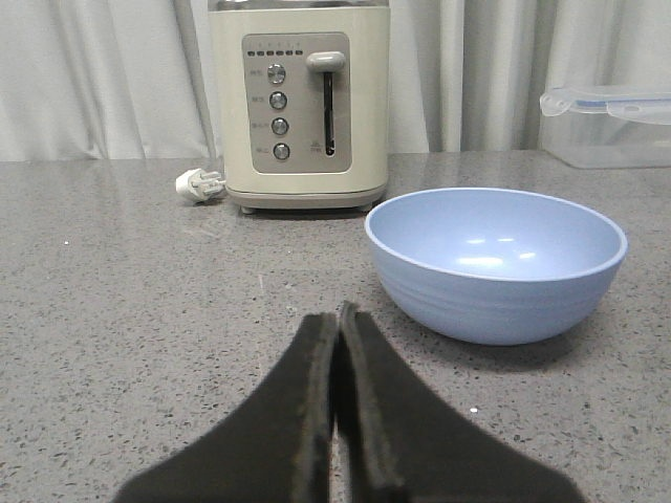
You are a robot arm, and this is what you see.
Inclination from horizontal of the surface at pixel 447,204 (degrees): 70
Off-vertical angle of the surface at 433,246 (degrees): 37
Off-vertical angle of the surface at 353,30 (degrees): 1
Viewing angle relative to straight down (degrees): 66
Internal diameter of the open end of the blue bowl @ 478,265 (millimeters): 129
